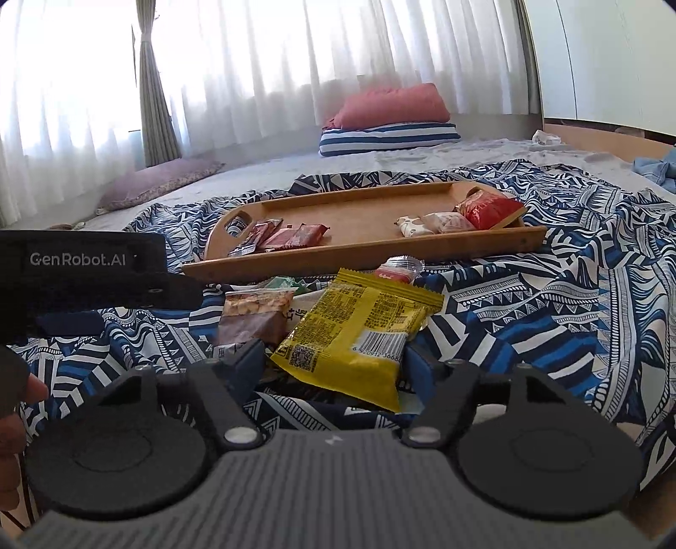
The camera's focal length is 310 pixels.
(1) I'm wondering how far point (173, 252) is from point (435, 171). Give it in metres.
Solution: 0.641 metres.
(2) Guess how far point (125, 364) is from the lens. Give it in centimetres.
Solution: 17.7 centimetres.
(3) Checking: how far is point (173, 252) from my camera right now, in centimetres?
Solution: 41.8 centimetres.
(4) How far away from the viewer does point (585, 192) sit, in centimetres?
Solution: 40.9 centimetres.
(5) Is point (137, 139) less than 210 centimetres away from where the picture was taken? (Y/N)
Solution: Y.
